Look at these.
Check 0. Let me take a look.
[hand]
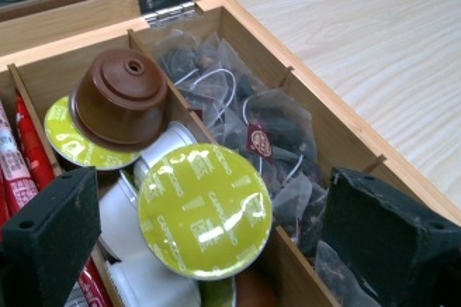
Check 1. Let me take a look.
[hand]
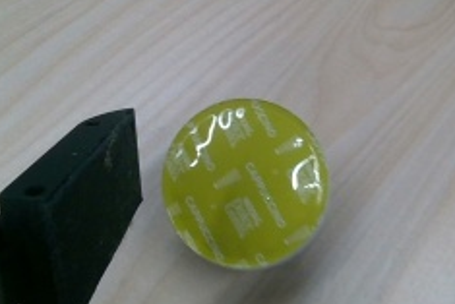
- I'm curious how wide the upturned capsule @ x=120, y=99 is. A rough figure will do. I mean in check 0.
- I'd estimate 5 cm.
